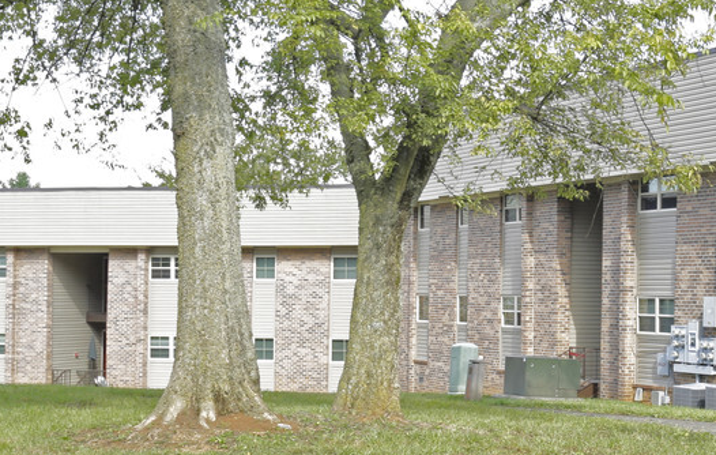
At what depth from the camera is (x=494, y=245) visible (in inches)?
1405

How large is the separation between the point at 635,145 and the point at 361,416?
5582 millimetres

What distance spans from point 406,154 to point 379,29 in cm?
173

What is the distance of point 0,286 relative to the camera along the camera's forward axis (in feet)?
150

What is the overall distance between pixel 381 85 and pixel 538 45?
2.19 metres

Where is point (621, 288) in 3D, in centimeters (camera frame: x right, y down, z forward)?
(707, 163, 2934)

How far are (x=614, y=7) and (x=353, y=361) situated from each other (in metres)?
5.96

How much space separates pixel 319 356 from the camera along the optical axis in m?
44.4

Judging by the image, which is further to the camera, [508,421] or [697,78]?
[697,78]

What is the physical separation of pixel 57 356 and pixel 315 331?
1060 centimetres

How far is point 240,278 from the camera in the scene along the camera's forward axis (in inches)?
554

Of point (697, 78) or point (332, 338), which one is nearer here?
point (697, 78)

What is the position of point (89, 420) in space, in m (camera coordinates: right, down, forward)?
(-3.43, 2.48, 14.55)

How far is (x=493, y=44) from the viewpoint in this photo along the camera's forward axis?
45.8 feet

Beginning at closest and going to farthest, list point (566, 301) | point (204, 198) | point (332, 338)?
point (204, 198), point (566, 301), point (332, 338)

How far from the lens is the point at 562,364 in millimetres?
29488

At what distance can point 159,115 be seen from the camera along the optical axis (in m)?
19.2

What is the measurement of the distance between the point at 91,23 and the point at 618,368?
16984 mm

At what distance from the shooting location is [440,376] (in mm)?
38421

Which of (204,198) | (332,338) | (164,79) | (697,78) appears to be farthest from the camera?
(332,338)

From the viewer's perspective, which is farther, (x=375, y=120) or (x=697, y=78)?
(x=697, y=78)

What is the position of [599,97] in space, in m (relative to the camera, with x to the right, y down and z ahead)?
(3.45, -1.85, 15.67)

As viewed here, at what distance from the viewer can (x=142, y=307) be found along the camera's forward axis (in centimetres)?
4473
